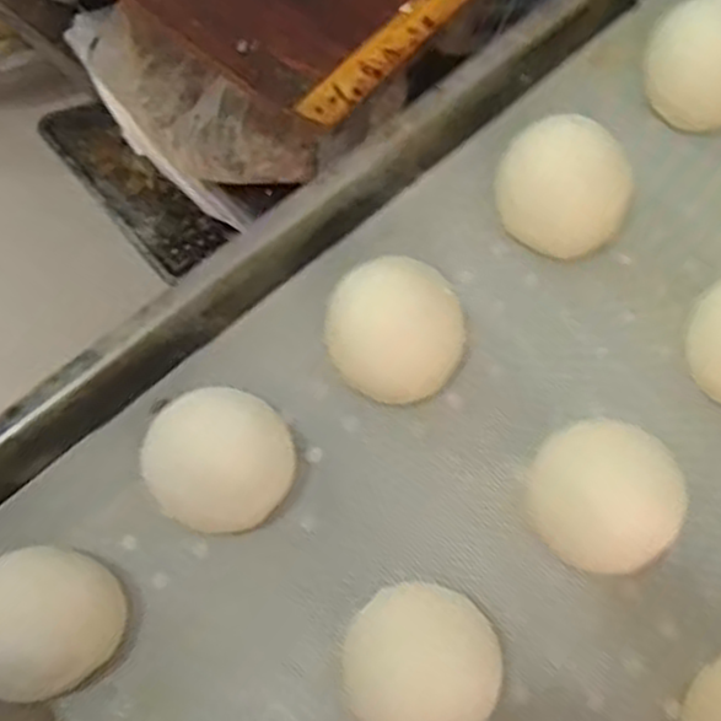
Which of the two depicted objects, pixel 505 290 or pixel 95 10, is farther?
pixel 95 10

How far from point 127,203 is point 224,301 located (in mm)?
1083

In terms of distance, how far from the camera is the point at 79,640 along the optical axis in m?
0.411

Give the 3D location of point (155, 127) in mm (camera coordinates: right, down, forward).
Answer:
(-260, -296, 1182)

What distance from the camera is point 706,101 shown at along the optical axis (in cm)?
49.2

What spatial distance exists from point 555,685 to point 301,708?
0.383ft

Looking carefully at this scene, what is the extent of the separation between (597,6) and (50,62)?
130.8 centimetres

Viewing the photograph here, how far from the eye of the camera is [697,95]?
492 mm

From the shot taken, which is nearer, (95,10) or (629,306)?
(629,306)

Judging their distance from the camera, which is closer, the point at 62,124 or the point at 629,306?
the point at 629,306

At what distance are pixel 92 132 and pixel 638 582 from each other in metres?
1.312

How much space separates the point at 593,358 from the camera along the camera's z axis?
477 mm

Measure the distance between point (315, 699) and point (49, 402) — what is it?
7.24 inches

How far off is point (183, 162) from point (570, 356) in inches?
32.64

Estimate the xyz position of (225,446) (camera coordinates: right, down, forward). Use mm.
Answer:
(-62, 40, 430)

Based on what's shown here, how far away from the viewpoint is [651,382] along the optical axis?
47.1cm

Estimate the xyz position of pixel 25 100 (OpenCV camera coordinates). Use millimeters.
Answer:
(-610, -474, 1706)

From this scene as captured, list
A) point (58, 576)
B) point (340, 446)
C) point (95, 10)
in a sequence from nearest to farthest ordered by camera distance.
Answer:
point (58, 576) < point (340, 446) < point (95, 10)

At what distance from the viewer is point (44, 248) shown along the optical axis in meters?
1.897

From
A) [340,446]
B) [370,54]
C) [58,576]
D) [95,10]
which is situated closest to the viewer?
[58,576]

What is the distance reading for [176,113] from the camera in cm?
118.0

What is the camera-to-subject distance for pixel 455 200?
1.627 feet

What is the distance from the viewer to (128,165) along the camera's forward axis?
1511mm
